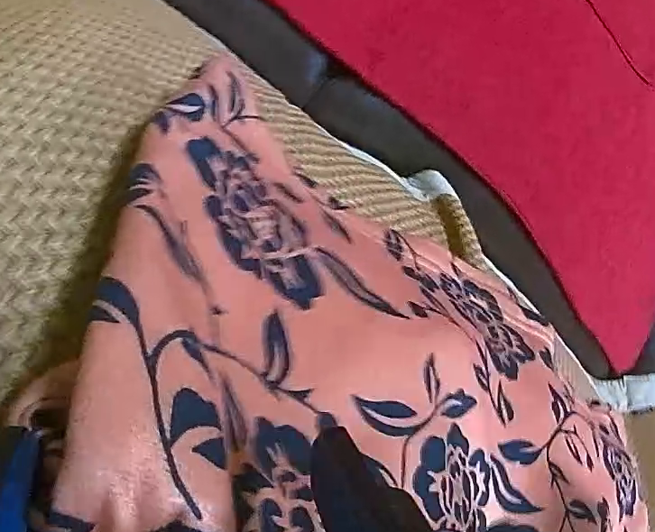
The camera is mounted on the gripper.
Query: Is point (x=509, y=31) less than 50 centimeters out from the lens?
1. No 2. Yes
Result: 1.
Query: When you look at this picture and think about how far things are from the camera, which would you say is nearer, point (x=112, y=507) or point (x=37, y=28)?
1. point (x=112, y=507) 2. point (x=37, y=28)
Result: 1.
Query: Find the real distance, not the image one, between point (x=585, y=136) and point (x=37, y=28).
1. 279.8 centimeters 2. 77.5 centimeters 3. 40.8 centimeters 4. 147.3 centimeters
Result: 2.
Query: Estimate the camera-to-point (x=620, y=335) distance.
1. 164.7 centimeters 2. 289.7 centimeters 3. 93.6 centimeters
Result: 3.
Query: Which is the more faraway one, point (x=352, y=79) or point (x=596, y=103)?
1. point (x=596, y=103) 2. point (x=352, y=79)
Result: 1.
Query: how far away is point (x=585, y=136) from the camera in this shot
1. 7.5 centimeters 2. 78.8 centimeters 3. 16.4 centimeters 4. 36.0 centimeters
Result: 2.
